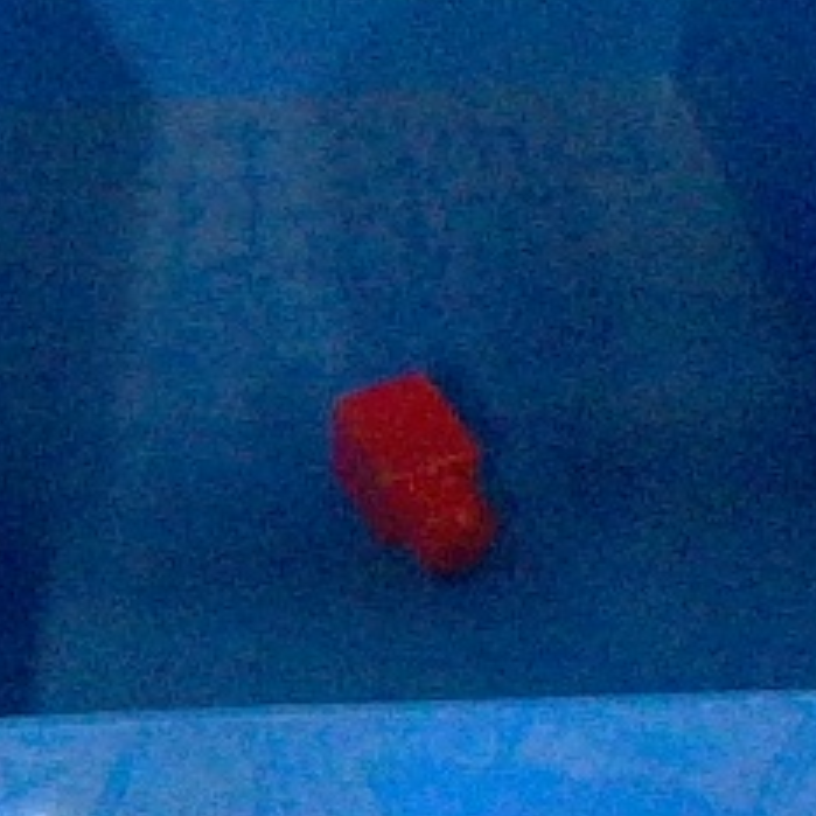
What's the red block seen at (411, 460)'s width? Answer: about 4 cm
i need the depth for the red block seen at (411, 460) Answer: about 41 cm
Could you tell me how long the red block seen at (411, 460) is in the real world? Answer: about 6 cm
